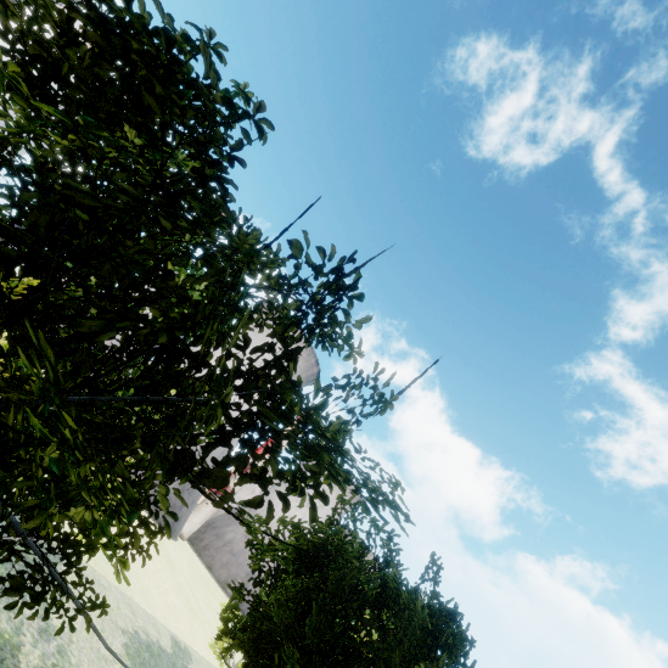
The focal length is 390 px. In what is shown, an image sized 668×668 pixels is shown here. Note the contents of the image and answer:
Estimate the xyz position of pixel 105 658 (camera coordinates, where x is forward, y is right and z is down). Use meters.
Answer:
(15.32, -9.06, 12.94)

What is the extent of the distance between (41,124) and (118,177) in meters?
1.24

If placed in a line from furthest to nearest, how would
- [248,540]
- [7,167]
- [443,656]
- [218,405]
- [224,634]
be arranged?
[224,634] → [248,540] → [443,656] → [7,167] → [218,405]

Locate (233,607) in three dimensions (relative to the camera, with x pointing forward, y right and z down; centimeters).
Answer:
(1759, -461, 1261)

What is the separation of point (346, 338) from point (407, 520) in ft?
10.3

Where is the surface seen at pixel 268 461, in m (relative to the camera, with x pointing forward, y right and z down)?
(4.93, -0.83, 1.64)

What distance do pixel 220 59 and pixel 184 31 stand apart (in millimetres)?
1430

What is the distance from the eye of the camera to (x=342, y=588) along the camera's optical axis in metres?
9.88

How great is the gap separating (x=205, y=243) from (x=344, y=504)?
899 cm

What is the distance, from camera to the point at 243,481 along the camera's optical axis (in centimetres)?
313

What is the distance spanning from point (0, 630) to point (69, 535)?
35.4ft

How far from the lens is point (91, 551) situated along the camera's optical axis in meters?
4.72

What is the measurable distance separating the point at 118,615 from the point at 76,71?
25416mm

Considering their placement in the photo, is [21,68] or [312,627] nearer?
[21,68]

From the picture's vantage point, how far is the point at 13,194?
504 centimetres

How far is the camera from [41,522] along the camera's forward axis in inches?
136

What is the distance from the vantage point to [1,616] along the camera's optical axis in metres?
11.5

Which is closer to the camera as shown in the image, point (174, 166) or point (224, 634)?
point (174, 166)

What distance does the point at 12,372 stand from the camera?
431cm

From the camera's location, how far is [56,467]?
2.34 m

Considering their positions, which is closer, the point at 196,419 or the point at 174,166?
the point at 196,419

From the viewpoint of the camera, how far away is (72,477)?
8.21 feet

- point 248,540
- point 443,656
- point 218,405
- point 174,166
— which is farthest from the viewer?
point 248,540
